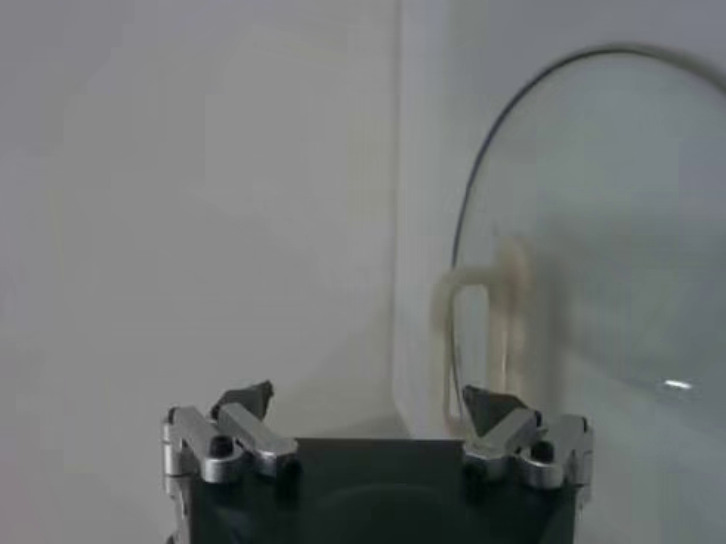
Ranking pixel (685, 49) and pixel (604, 432) by depth, the farther comes out as pixel (604, 432).
Pixel (550, 346) is at a depth of 26.6 centimeters.
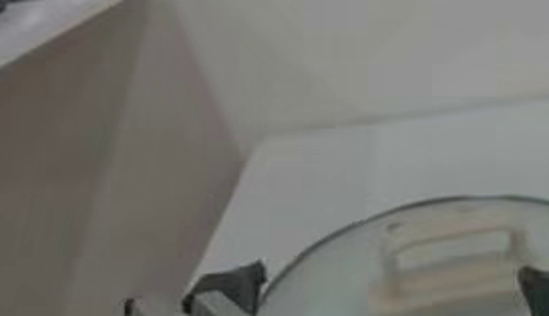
Ranking pixel (475, 91) and pixel (439, 314) by depth, the farther comes out as pixel (475, 91).
Pixel (346, 95) is at a depth of 72.0 centimeters.
